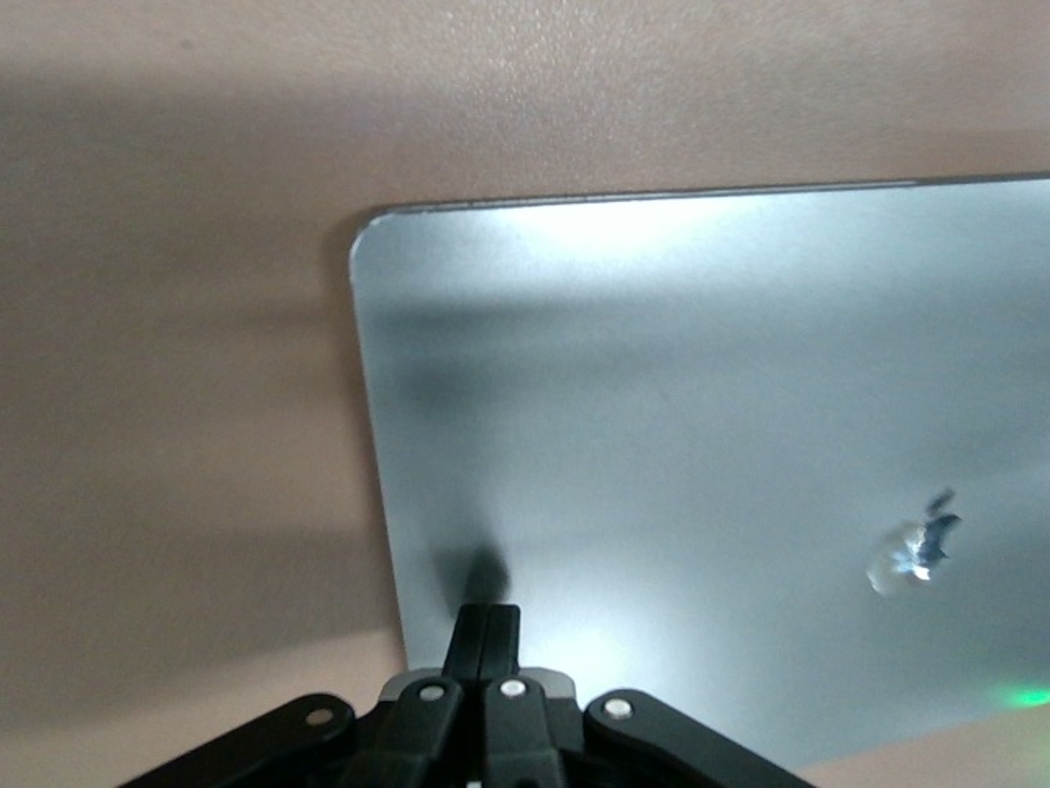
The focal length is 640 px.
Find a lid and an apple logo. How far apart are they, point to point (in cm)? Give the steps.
Lid: at (689, 412), depth: about 15.9 cm
Apple logo: at (917, 550), depth: about 20.6 cm
Gap across the image: about 9.8 cm
Depth gap = 20.6 - 15.9 = 4.7 cm
Straight-line distance = sqrt(gap across the image^2 + depth gap^2) = sqrt(9.8^2 + 4.7^2) = 10.9 cm
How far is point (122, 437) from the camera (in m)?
0.13
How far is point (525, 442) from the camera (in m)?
0.15
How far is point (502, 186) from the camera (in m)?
0.13
